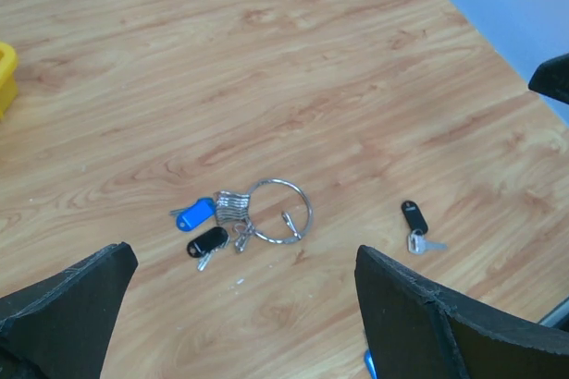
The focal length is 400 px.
To drag the blue-tagged key at pixel 191,215 away from the thin silver key at pixel 419,245, should I pull it leftward in the picture?
[a] yes
[b] no
-> a
From the camera's view, which side of the gripper is the black tag at pixel 411,211 not on, right or left?
[a] right
[b] left
-> b
For the longest reach from an image edge to the black tag at pixel 411,211, should the arm enter from the right or left edge?
[a] right
[b] left
-> b
Using column numbers that increase to the right, is the column of the blue-tagged key at pixel 191,215 the smaller number compared with the thin silver key at pixel 419,245?
[a] no
[b] yes
-> b
